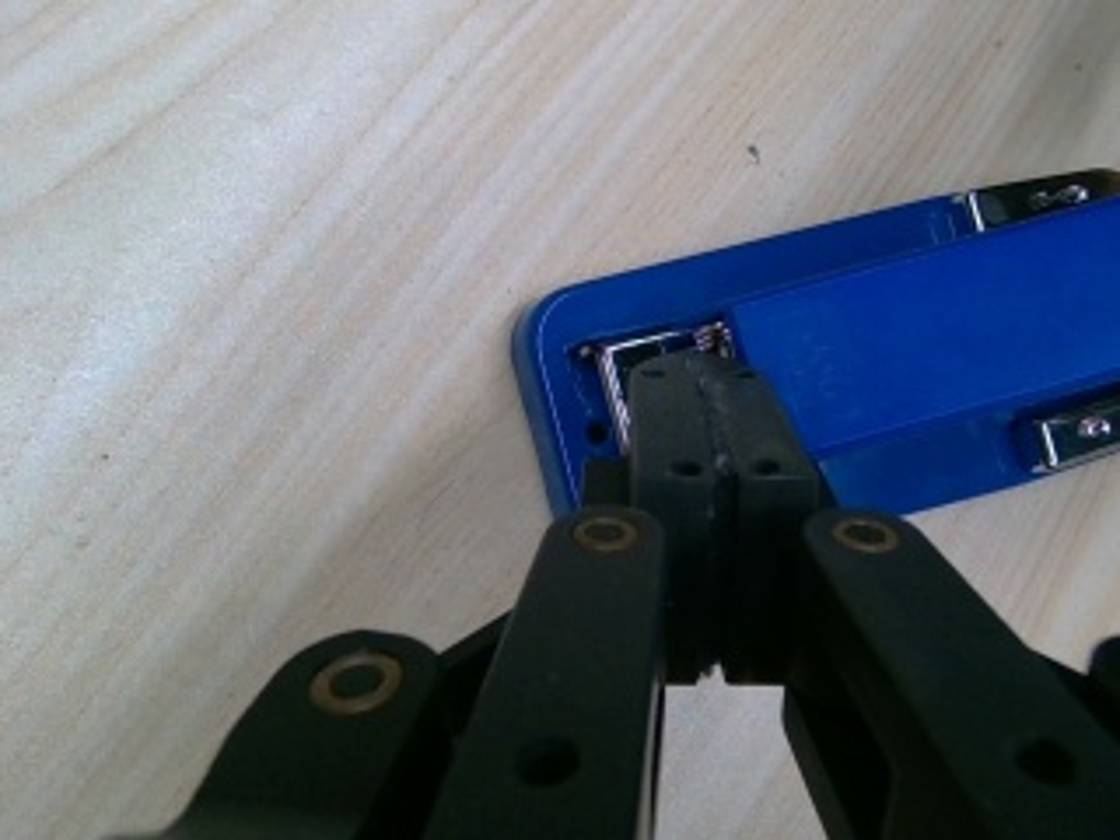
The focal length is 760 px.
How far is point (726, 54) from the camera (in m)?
0.15
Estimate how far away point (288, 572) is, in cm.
11.3
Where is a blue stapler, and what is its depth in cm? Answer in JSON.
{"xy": [981, 327], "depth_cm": 9.4}
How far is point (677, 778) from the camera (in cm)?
12.4
